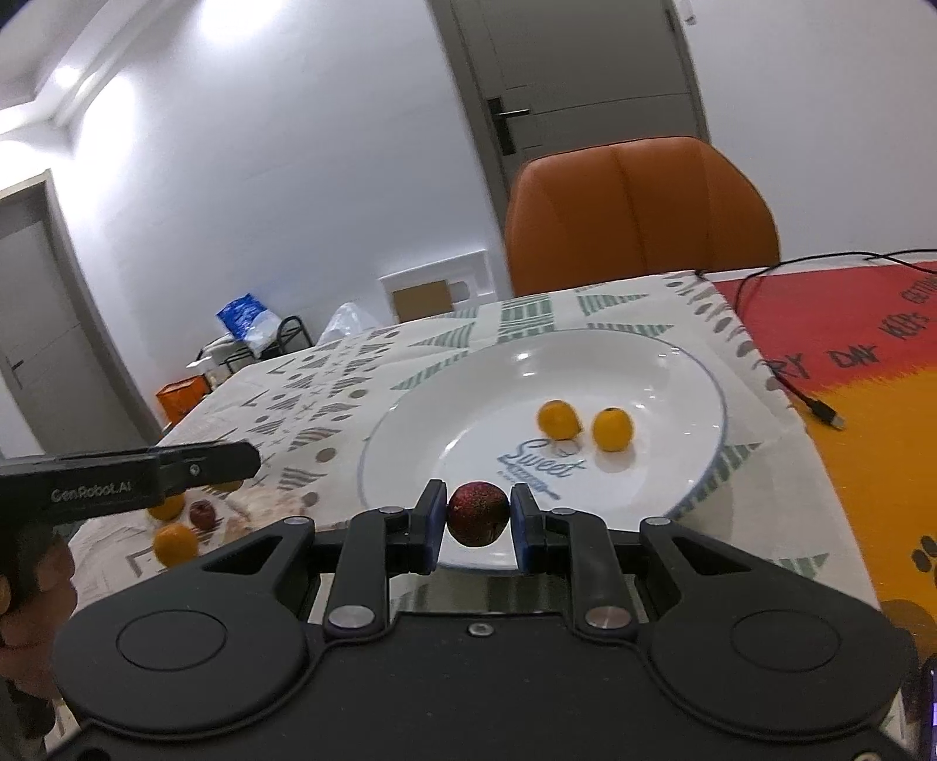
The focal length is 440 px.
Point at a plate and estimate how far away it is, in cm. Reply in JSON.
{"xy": [409, 444], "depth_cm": 27.7}
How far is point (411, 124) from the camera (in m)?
1.45
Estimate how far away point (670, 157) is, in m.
0.64
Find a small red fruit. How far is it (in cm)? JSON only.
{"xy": [202, 514], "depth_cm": 28.4}
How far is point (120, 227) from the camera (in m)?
1.76
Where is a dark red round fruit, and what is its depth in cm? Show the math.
Location: (478, 514)
Opposite edges: (478, 481), (478, 547)
Apparent span = 547 − 481 = 66 px
Physical span ≈ 1.9 cm
Depth = focal length × physical span ÷ apparent span = 440 × 1.9 ÷ 66 = 12.7 cm
